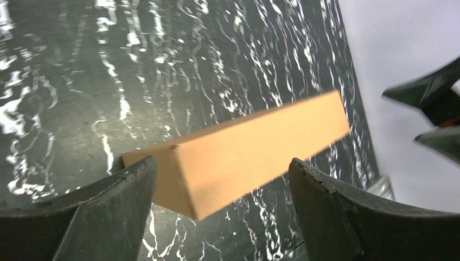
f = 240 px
(1) What is the separation between the fingertips and the box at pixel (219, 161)?
A: 13 cm B: 5 cm C: 8 cm D: 21 cm
Solution: B
